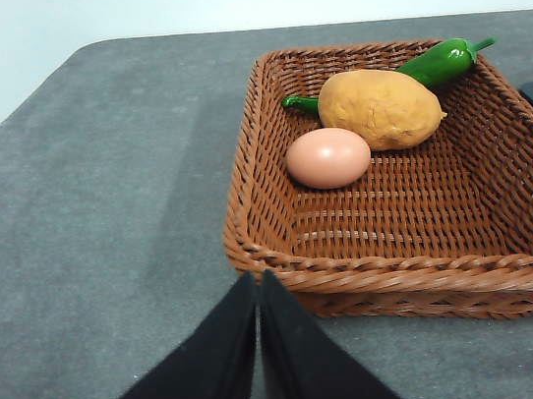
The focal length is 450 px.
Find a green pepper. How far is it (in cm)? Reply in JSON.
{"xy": [450, 57], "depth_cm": 36.2}
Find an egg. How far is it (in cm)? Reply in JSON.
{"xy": [325, 158], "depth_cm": 30.2}
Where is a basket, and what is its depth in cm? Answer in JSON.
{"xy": [450, 229], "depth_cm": 28.4}
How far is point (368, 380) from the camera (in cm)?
7.3
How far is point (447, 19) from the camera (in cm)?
66.4
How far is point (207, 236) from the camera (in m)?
0.309
